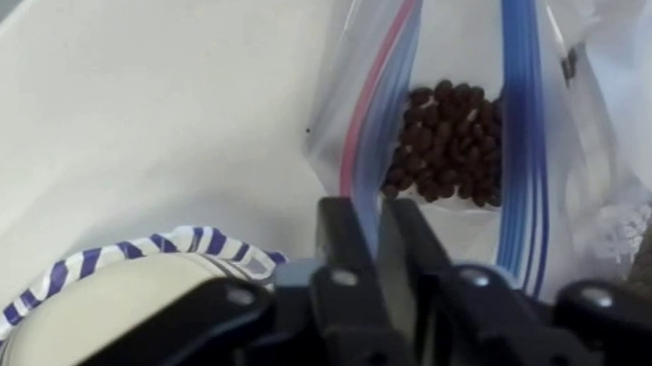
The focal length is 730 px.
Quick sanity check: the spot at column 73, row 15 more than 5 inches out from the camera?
Yes
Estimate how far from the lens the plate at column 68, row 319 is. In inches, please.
Approx. 11.2 inches
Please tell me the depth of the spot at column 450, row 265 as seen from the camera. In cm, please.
Approx. 13.6 centimeters
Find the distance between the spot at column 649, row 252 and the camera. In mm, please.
Approx. 375 millimeters
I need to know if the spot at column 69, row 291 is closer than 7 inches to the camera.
No
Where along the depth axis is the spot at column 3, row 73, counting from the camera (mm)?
Approx. 231 millimeters
